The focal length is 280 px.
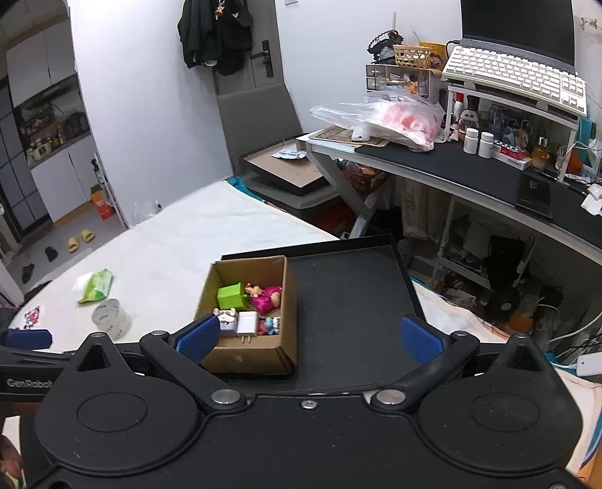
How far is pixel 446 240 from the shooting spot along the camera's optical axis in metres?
0.83

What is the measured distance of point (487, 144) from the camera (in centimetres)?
50.0

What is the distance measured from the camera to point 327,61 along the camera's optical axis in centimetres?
98.5

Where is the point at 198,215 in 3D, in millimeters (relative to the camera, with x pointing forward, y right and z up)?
(881, -372, 106)

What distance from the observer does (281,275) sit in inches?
21.38

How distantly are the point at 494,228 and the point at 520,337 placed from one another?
37.46 inches

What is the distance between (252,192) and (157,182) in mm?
1063

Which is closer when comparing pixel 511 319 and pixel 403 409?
pixel 403 409

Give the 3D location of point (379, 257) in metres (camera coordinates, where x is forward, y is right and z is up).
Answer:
(0.628, 0.160, -0.022)

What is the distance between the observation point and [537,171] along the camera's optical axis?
0.46 meters

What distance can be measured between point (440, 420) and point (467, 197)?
48.9 cm

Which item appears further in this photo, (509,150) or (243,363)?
(509,150)

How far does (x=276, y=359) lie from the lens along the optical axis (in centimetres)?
39.0

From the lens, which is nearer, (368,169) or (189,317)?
(189,317)

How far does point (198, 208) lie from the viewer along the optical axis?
3.023 ft

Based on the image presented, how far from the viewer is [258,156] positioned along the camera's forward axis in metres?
1.11

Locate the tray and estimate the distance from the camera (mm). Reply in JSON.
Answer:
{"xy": [350, 300], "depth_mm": 544}

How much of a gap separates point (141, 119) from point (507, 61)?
1.87m
